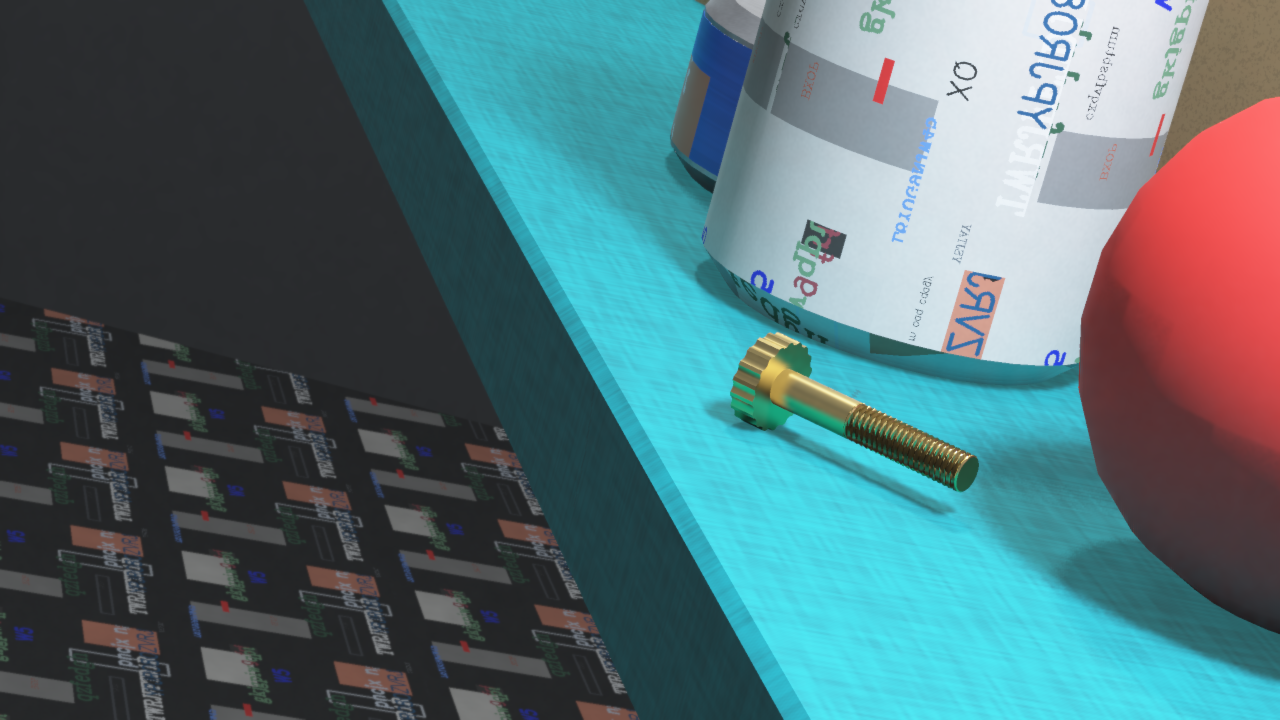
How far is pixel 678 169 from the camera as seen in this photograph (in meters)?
0.682

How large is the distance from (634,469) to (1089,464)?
0.088 meters

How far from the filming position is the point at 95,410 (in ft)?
10.731

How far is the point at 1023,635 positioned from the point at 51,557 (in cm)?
248.6

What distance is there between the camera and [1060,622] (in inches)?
18.81

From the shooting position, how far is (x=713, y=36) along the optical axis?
66.6cm

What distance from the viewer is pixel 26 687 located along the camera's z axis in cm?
263.1

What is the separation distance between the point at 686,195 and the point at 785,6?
0.279ft

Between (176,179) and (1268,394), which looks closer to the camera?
(1268,394)

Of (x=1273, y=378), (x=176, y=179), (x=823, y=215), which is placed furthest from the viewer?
(x=176, y=179)

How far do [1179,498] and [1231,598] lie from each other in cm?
1.8

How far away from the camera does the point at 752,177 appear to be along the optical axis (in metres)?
0.587

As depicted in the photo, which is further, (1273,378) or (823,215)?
(823,215)

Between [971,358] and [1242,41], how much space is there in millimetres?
167

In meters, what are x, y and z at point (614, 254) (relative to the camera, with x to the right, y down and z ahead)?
(-0.004, -0.018, 0.606)

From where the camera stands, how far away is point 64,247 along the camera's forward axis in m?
3.506

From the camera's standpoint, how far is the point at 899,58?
56.6cm

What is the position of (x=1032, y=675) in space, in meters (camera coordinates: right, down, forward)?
(0.051, 0.041, 0.454)

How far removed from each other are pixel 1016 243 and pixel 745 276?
0.153ft

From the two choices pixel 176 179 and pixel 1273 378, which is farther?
pixel 176 179

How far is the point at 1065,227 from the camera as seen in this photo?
0.576 meters

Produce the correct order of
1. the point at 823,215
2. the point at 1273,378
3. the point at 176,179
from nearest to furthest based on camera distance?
the point at 1273,378, the point at 823,215, the point at 176,179

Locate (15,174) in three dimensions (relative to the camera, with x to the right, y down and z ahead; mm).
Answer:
(-621, -184, 3488)
